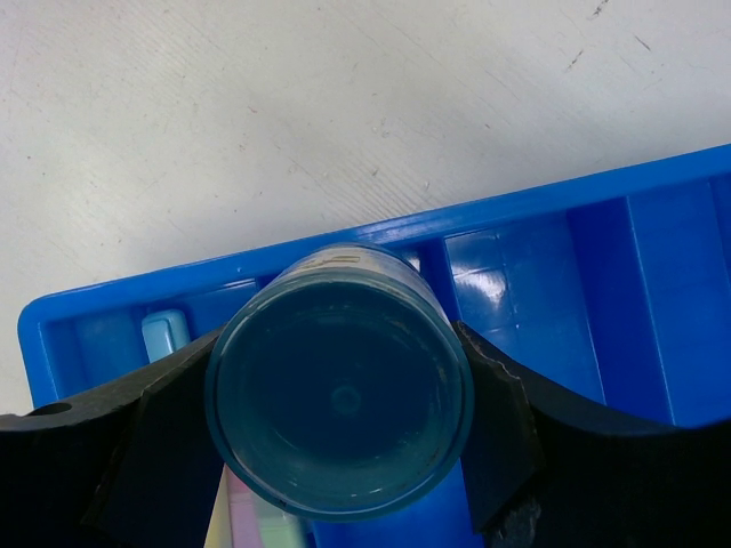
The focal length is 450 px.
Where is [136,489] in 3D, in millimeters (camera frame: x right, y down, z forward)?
(-39, 35, 75)

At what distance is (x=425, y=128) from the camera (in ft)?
0.822

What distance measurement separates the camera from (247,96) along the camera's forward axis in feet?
0.822

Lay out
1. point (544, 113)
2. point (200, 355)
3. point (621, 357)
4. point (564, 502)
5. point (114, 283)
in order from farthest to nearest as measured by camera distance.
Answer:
1. point (544, 113)
2. point (621, 357)
3. point (114, 283)
4. point (200, 355)
5. point (564, 502)

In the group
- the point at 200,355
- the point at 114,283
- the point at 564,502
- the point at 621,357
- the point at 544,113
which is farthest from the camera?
the point at 544,113

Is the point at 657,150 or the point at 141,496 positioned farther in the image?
the point at 657,150

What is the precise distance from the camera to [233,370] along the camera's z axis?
0.104 metres

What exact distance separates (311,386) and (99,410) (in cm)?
4.6

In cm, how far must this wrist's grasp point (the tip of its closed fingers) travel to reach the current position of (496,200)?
7.4

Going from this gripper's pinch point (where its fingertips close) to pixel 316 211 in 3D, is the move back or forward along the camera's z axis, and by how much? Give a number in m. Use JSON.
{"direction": "forward", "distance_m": 0.104}

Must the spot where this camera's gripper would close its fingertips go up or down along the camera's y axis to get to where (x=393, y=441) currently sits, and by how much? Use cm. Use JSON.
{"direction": "down", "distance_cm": 2.2}

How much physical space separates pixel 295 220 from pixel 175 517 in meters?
0.183

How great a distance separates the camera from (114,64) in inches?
9.85

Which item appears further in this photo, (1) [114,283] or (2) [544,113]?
(2) [544,113]

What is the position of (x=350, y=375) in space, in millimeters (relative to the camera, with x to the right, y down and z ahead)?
(-4, 22, 105)

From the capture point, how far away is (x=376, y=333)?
10.4 cm

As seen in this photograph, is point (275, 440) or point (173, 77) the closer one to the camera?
point (275, 440)

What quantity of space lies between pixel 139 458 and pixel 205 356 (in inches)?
1.32

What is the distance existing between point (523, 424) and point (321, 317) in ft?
0.161

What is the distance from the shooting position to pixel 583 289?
0.811 feet

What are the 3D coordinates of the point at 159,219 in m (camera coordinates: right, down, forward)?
(-0.118, -0.035, 0.254)

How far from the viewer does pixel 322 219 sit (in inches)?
9.98

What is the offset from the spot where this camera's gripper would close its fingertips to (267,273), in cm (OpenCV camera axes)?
(-3.1, -1.9, 2.2)

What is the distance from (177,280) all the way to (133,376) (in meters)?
0.082

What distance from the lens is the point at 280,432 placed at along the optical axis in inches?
4.24

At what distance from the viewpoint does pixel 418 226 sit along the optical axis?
167mm

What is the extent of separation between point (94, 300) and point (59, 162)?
131 millimetres
